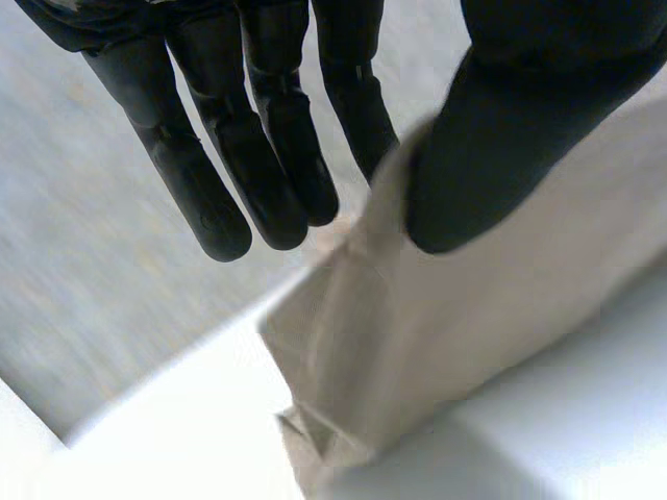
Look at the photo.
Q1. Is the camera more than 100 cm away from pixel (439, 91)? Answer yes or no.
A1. No.

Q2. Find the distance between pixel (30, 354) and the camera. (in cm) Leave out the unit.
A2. 59.0

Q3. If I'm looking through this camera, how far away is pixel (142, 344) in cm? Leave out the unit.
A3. 63.1

